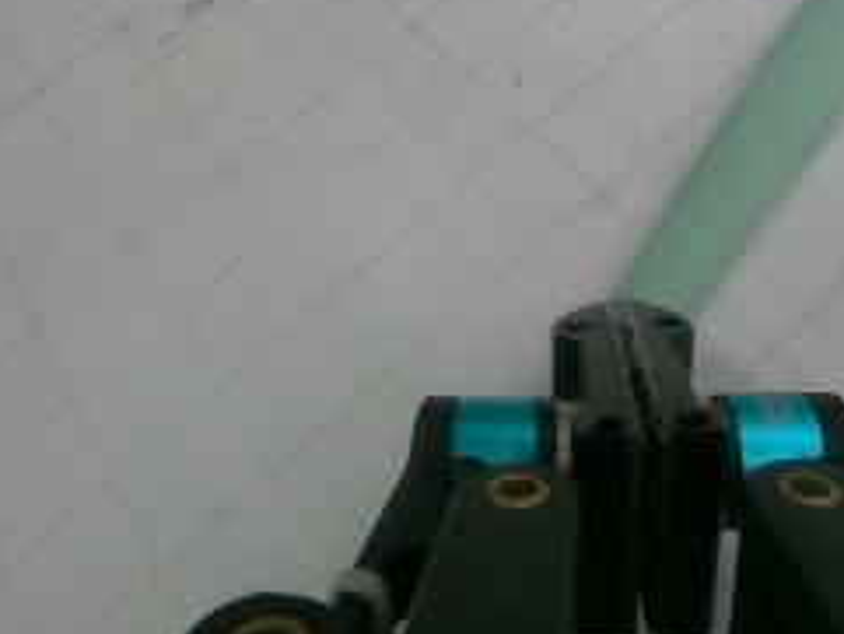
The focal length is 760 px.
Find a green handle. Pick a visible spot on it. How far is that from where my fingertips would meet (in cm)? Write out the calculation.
Where the fingertips would meet: pixel (597, 382), depth ≈ 11.2 cm
Green handle: pixel (754, 148), depth ≈ 11.9 cm
Ahead = object depth − fingertip depth = 11.9 − 11.2 = 0.7 cm
Right of the fingertips ≈ 2.5 cm
Down from the fingertips ≈ -3.6 cm
Straight-line distance = √(ahead² + right² + down²) = √(0.7² + 2.5² + (-3.6)²) = 4.4 cm
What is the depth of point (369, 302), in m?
0.131
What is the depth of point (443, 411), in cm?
8.0
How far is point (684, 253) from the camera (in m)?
0.116
